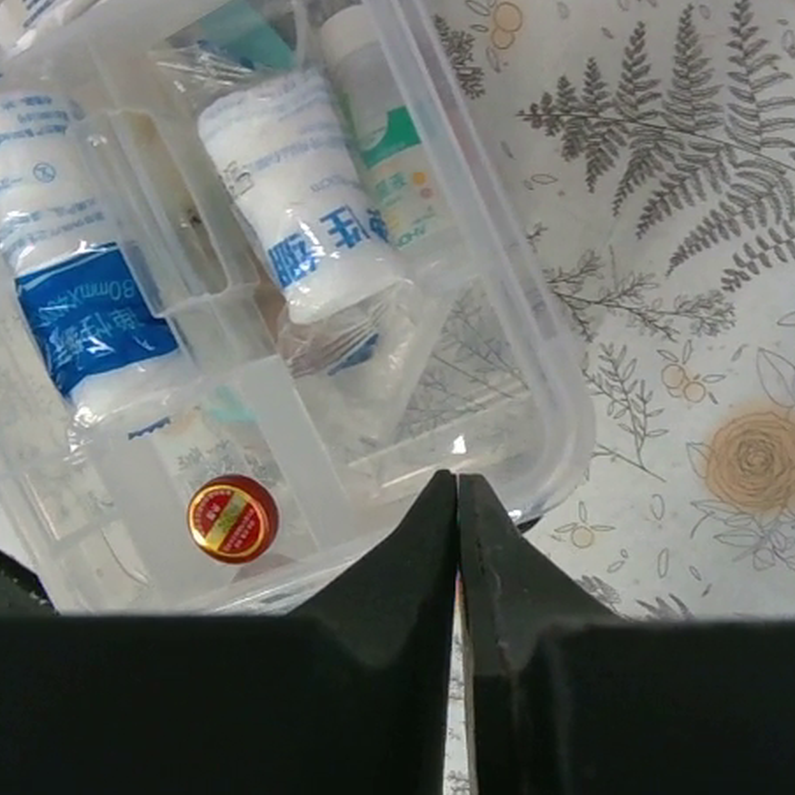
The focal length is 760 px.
Quick check: width of the blue label near (95, 329) (cm)?
2.9 centimeters
Compute the depth of the blue label near (95, 329) in camera coordinates. [cm]
18.6 centimeters
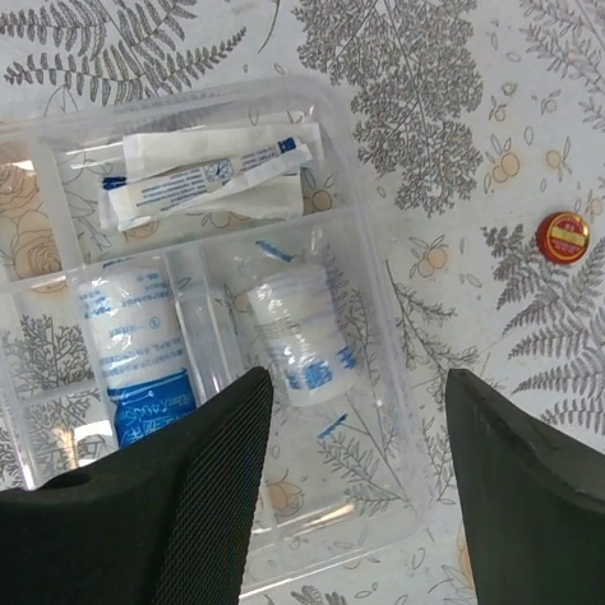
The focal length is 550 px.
Quick check: width of the small red cap near (560, 236) (cm)?
2.7 centimeters
Compute the depth of the small red cap near (560, 236) in camera coordinates. [cm]
27.1 centimeters
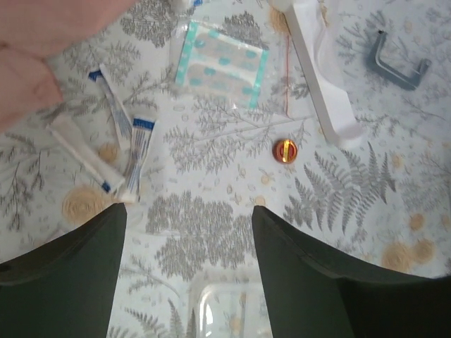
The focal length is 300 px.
Quick check: width of the teal plaster packet near (220, 70) (cm)?
6.3 centimeters
Compute the depth of the teal plaster packet near (220, 70) in camera coordinates. [cm]
31.2 centimeters
